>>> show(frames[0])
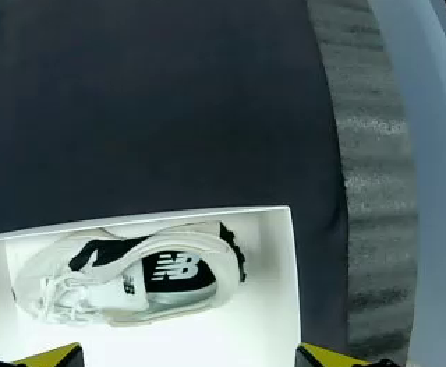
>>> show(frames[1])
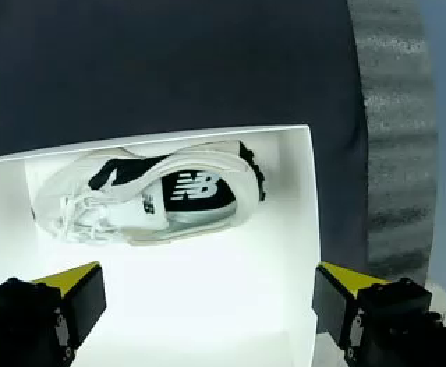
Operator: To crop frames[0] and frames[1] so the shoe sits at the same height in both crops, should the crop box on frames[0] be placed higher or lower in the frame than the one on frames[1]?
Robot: lower
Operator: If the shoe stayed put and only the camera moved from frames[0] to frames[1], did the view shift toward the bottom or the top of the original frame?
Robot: the bottom
